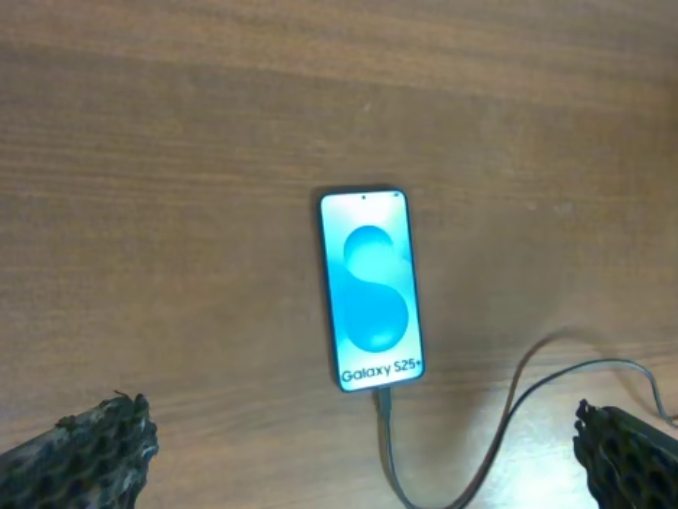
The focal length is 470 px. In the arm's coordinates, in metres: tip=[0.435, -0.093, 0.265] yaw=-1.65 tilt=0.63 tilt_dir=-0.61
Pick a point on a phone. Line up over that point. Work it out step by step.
Phone: at (379, 359)
Where the gripper would land: (245, 329)
Offset right in the image ≈ 0.105 m
Offset up in the image ≈ -0.025 m
Image right, in the arm's axes = (cos(yaw), sin(yaw)) = (cos(-1.65), sin(-1.65)) = (-0.079, -0.997)
Image up, in the arm's axes = (-sin(yaw), cos(yaw)) = (0.997, -0.079)
Move = offset right · image right + offset up · image up = 0.105 · (-0.079, -0.997) + (-0.025) · (0.997, -0.079) = (-0.033, -0.103) m
Target = tip + move = (0.435, -0.093) + (-0.033, -0.103) = (0.402, -0.196) m
Length of the move = √((-0.033)² + (-0.103)²) = 0.108 m
Lined up before moving (within 0.02 m)? 0.108 ≥ 0.02, so no
